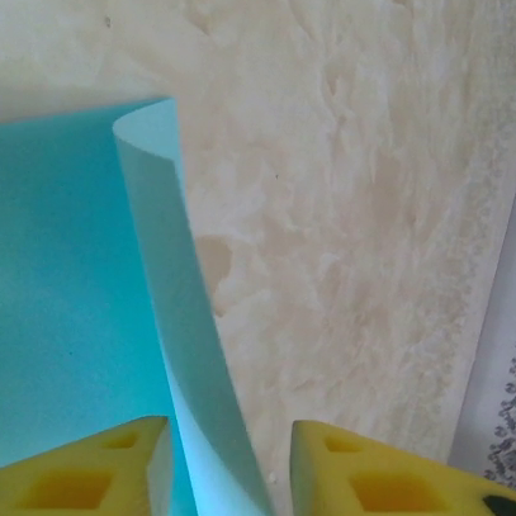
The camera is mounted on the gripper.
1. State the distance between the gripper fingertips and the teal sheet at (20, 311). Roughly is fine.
The fingertips are 0.06 m from the teal sheet at (20, 311).
